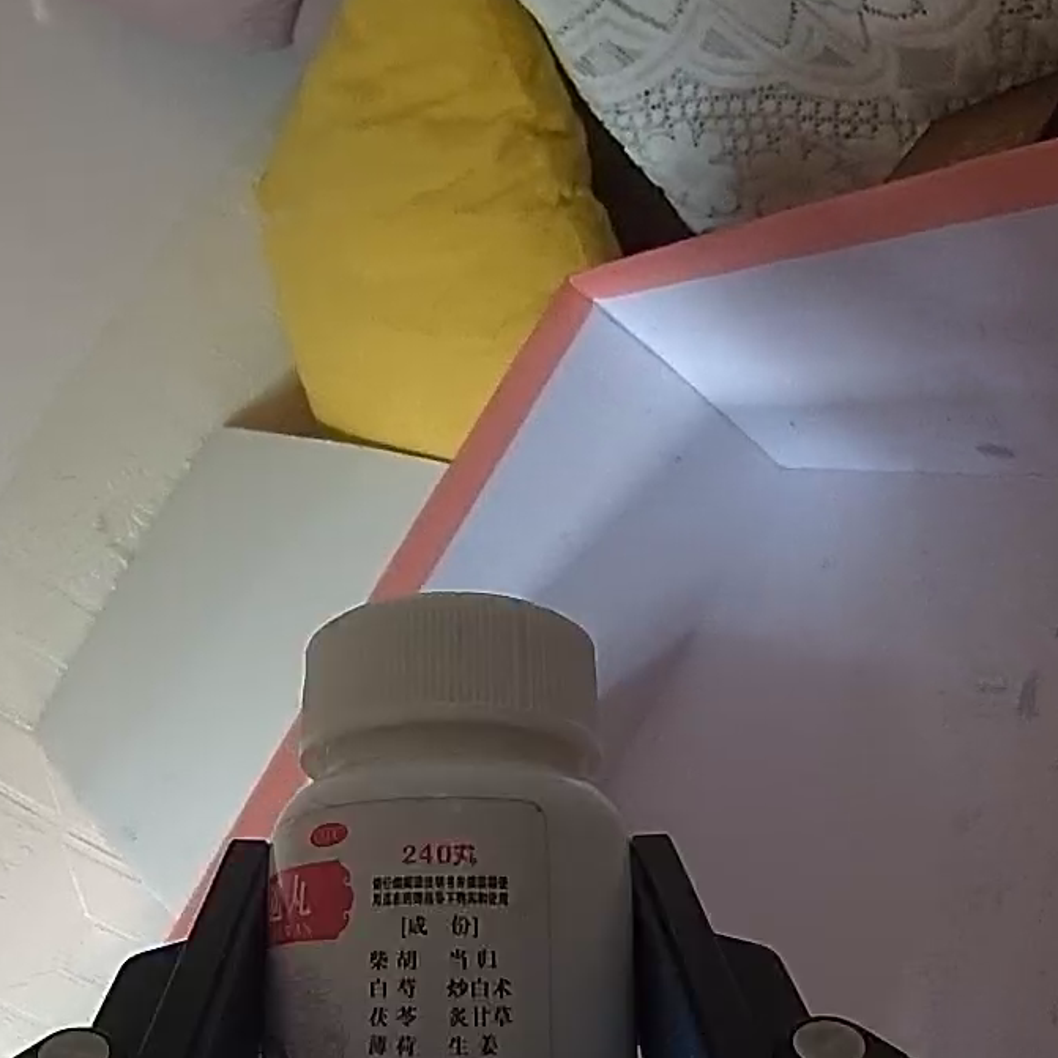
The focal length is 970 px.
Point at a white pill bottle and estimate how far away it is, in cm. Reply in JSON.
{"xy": [450, 1041], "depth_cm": 8.5}
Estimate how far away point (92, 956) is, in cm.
78.3
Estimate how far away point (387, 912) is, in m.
0.090
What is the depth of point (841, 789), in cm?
28.4
